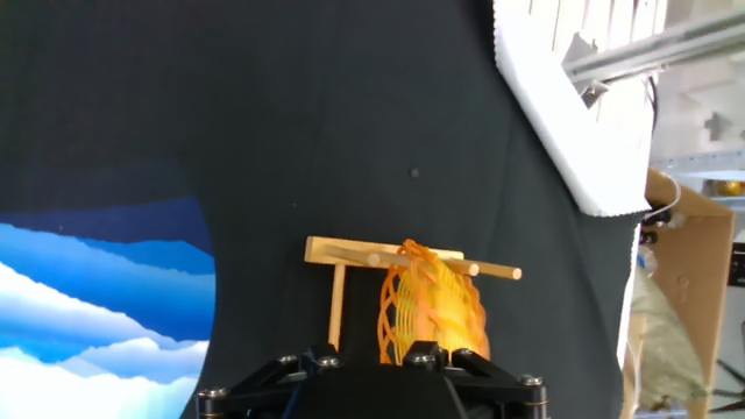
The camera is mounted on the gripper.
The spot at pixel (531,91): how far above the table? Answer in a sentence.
Its height is 21 mm.
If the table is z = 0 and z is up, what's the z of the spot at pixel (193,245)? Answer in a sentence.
Its height is 0 mm.
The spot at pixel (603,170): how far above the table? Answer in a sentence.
Its height is 37 mm.
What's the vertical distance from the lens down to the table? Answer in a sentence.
The camera is at 427 mm.
